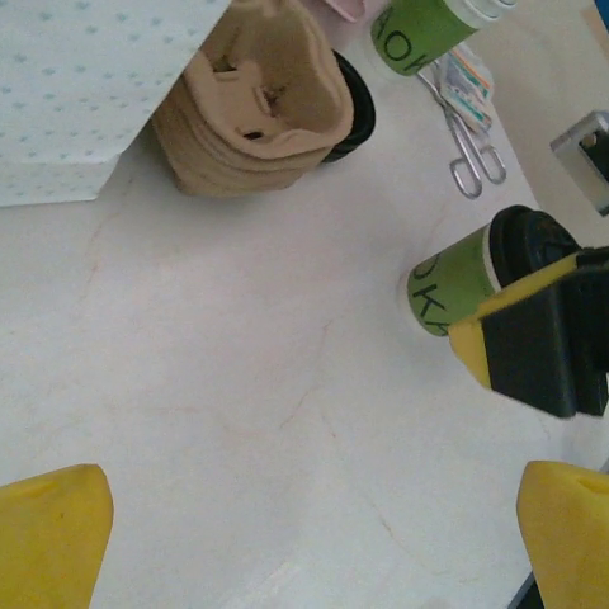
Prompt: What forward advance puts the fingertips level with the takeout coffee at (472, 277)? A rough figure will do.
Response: About 26 centimeters.

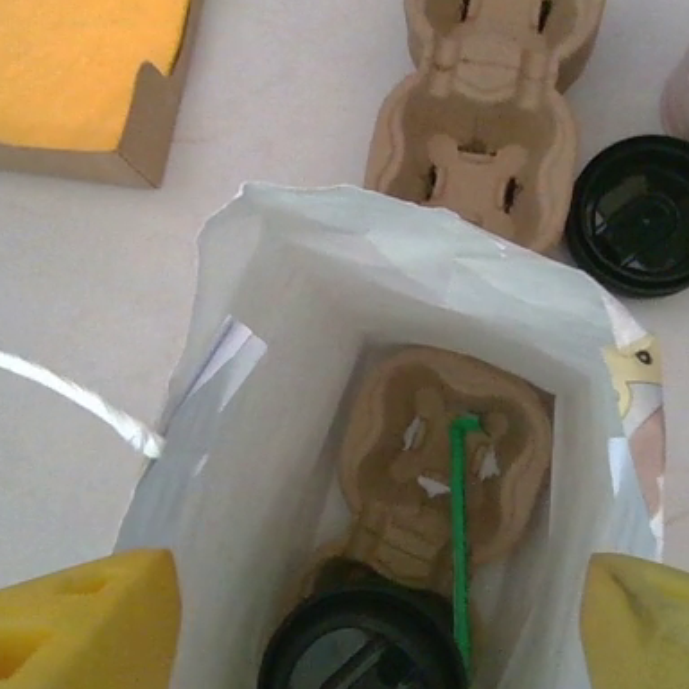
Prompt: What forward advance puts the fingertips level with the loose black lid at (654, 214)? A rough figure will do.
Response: About 32 centimeters.

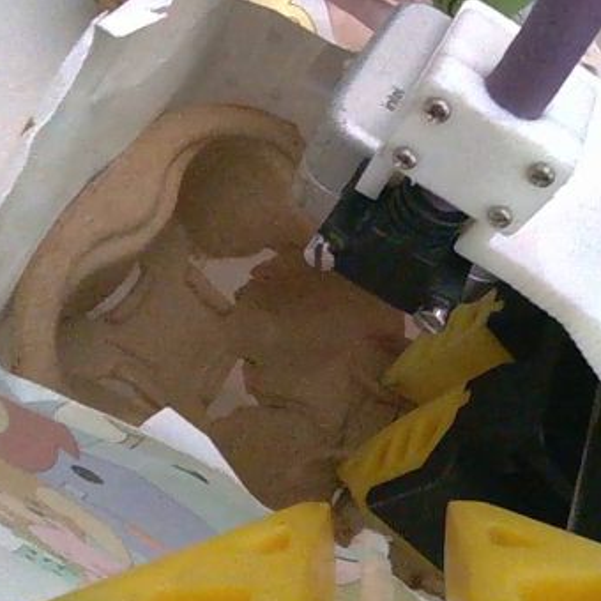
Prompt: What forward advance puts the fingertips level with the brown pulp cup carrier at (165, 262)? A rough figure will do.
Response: About 12 centimeters.

